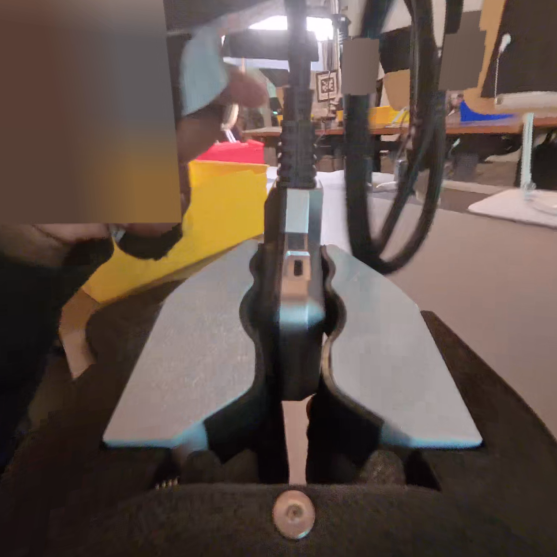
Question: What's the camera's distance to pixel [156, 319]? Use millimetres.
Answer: 91 millimetres

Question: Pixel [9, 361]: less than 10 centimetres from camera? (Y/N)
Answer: N

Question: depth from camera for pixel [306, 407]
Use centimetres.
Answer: 24.1 centimetres

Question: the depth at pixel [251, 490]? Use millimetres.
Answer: 54 millimetres

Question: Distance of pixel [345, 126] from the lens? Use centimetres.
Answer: 11.1 centimetres

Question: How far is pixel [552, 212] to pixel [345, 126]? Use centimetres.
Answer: 54.1 centimetres

